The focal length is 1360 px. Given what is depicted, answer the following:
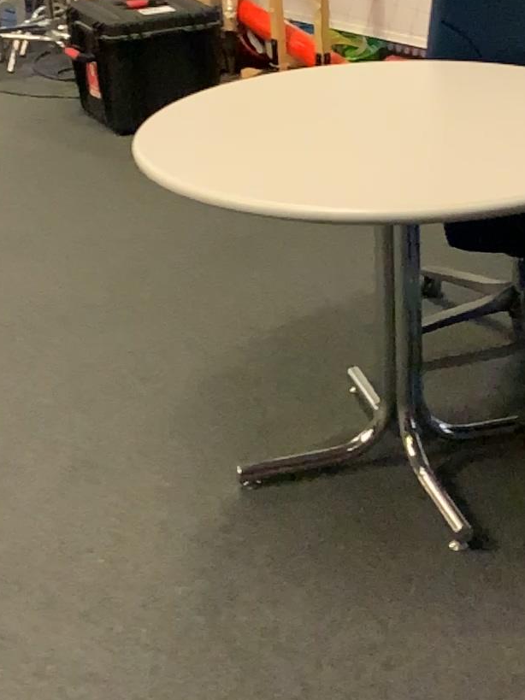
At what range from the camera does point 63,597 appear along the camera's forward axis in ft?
8.15

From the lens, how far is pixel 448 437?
296 cm

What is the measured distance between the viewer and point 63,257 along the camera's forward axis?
12.7 feet

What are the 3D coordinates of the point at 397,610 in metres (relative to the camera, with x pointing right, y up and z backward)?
(0.23, -0.45, -2.41)

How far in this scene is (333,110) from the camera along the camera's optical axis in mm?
2627

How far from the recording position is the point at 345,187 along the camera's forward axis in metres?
2.19

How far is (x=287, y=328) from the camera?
343 centimetres

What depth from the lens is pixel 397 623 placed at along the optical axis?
237 cm

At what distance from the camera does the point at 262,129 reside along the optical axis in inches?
98.5

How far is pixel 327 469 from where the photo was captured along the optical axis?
2810 millimetres
